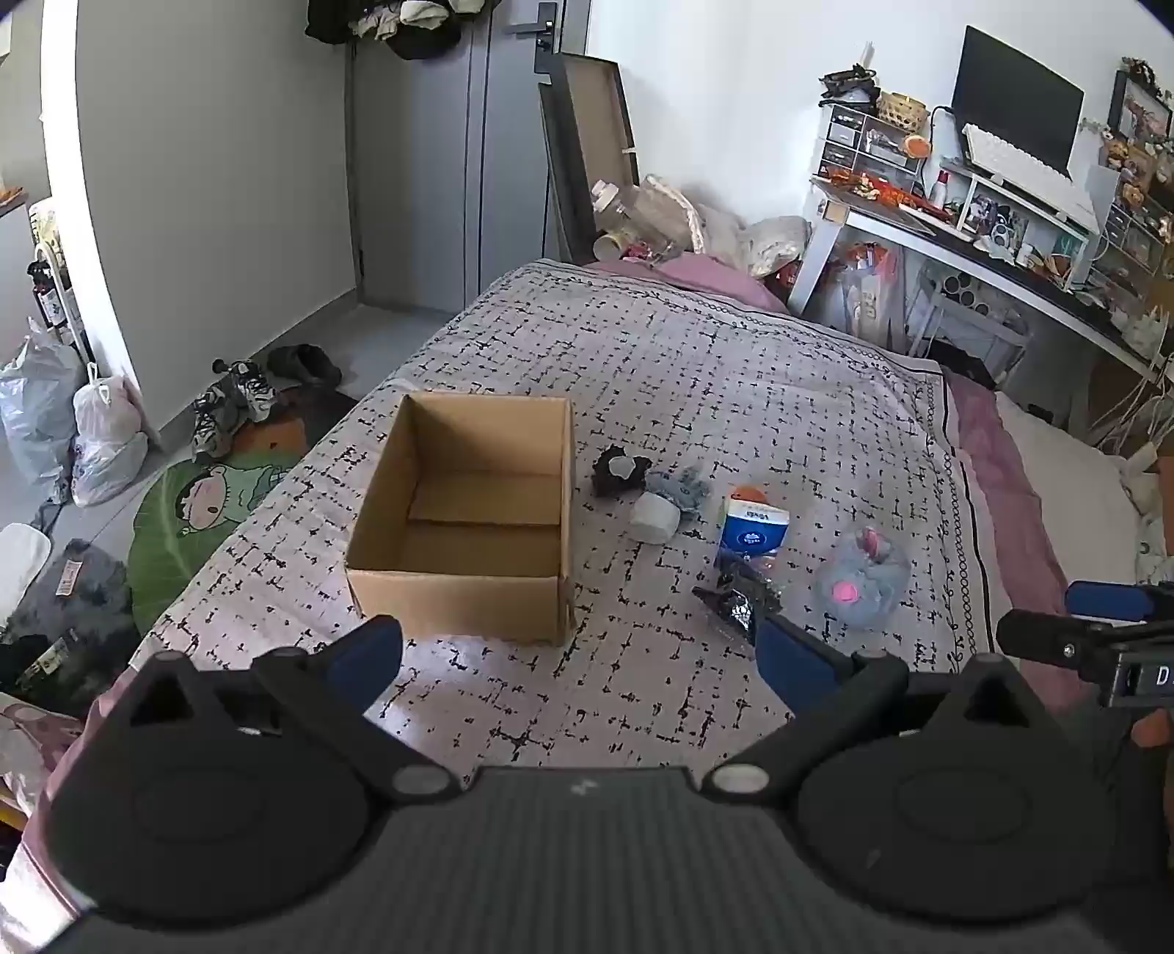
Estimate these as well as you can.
Input: Which side should I shove the grey-blue plush slipper from, right or left, so it slides out of the frame across the more distant side edge?
Output: right
Input: If objects are stored in an array ordered by image column, with index 0 at the left, which gets index 0: the grey-blue sock at (x=679, y=485) or the grey-blue plush slipper?
Output: the grey-blue sock
